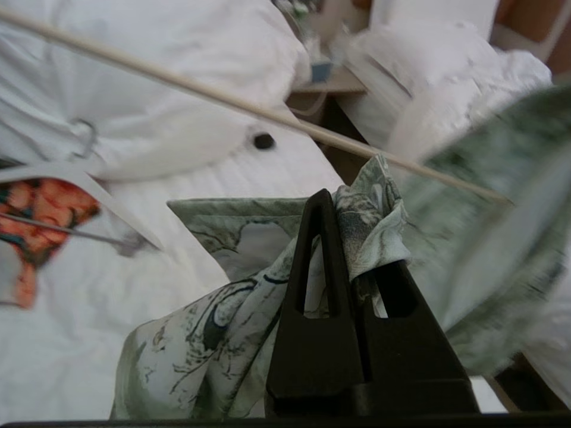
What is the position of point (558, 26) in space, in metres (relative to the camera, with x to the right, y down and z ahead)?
(1.450, -0.998, 1.978)

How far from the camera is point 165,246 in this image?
0.789 metres

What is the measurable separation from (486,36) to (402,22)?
602mm

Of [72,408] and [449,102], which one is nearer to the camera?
[72,408]

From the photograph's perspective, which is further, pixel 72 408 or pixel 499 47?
pixel 499 47

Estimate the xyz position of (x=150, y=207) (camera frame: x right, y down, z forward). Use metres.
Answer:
(-0.294, -0.015, 0.856)

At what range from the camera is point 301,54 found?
118.4cm

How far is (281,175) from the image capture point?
1015 millimetres

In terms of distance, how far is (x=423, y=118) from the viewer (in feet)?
4.358

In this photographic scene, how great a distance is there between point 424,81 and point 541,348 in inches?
38.84

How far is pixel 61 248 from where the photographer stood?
0.741 metres

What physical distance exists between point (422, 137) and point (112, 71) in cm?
96.2

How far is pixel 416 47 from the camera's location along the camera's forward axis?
1.521m

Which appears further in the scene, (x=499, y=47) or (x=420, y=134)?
(x=499, y=47)

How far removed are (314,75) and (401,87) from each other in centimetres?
35.6

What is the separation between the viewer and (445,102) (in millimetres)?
1333

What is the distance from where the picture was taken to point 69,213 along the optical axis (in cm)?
78.8
